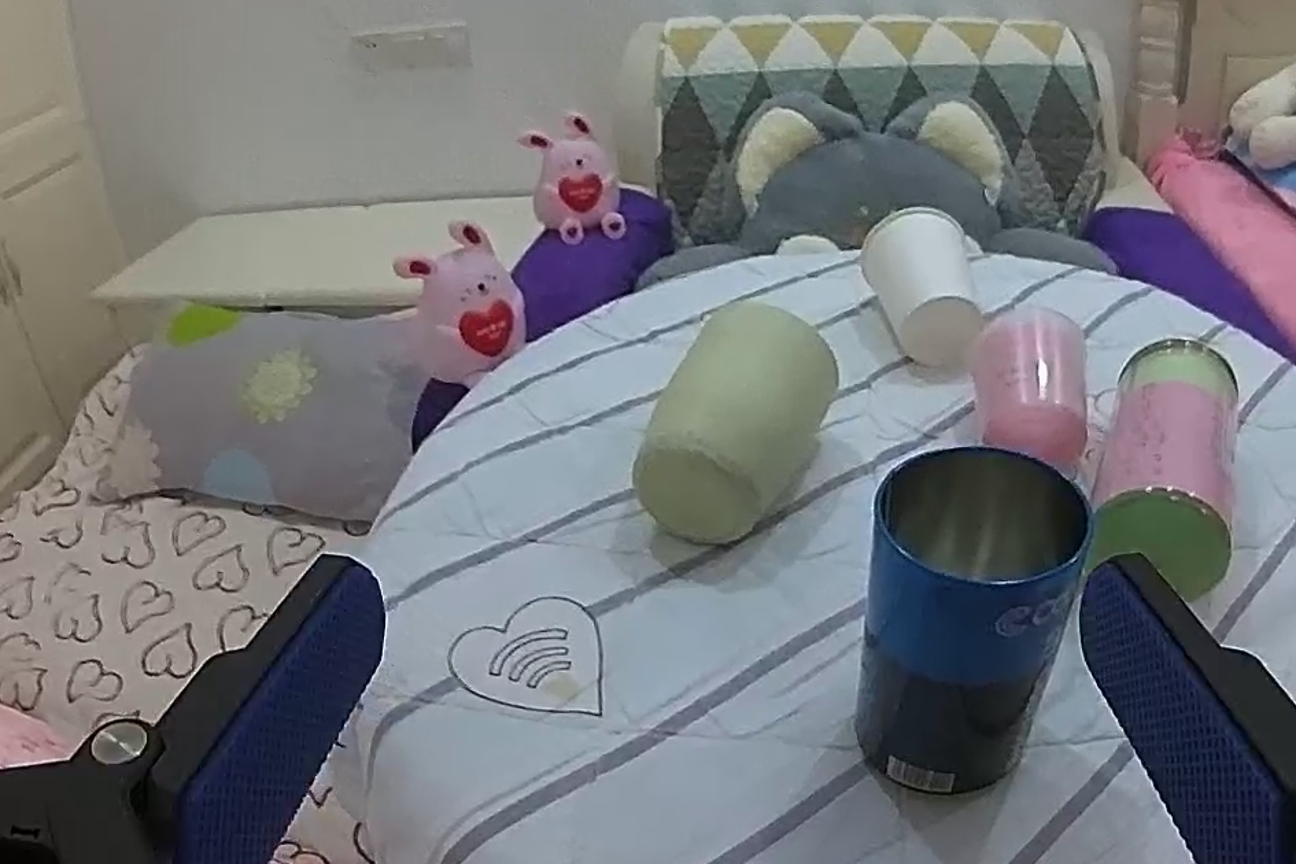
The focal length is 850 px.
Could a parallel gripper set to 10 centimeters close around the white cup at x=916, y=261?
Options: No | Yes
Yes
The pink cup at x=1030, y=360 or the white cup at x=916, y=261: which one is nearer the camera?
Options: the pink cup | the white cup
the pink cup
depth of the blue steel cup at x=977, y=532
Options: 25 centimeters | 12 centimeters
25 centimeters
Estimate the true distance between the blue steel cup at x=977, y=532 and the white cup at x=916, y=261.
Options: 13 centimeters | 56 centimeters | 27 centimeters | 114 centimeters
27 centimeters
